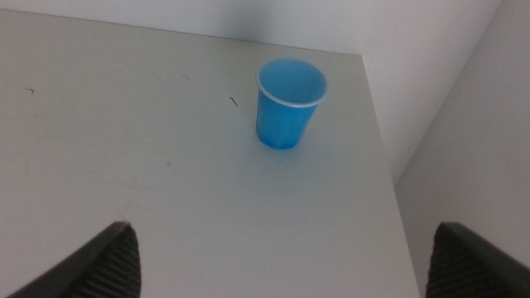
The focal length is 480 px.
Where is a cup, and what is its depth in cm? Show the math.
Location: (291, 82)
Edge pixels: (291, 148), (293, 59)
Span in pixels = sqrt((293 - 291)**2 + (148 - 59)**2) = 89 px
Actual span ~ 9.3 cm
Depth = focal length * actual span / span in pixels = 480 * 9.3 / 89 = 50.2 cm
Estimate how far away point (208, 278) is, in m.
0.396
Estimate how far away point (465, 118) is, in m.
0.654
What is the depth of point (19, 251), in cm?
38.8
